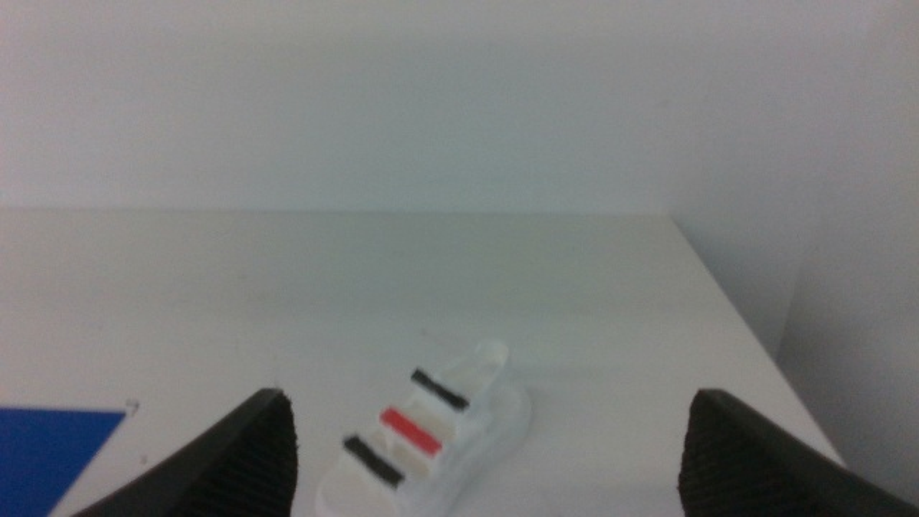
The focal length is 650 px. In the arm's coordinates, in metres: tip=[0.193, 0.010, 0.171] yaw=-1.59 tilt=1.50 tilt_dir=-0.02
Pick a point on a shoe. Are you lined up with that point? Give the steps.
Shoe: pixel (424, 440)
Spot straight below the gripper: below the image
Offset right in the image ≈ -0.025 m
Offset up in the image ≈ 0.154 m
Image right, in the arm's axes = (cos(yaw), sin(yaw)) = (cos(-1.59), sin(-1.59)) = (-0.019, -1.000)
Image up, in the arm's axes = (-sin(yaw), cos(yaw)) = (1.000, -0.019)
Move = offset right · image right + offset up · image up = -0.025 · (-0.019, -1.000) + 0.154 · (1.000, -0.019) = (0.154, 0.022) m
Target = tip + move = (0.193, 0.010) + (0.154, 0.022) = (0.347, 0.032) m
Distance to move = √(0.154² + 0.022²) = 0.156 m
Lined up (within 0.02 m)? 0.156 ≥ 0.02, so no
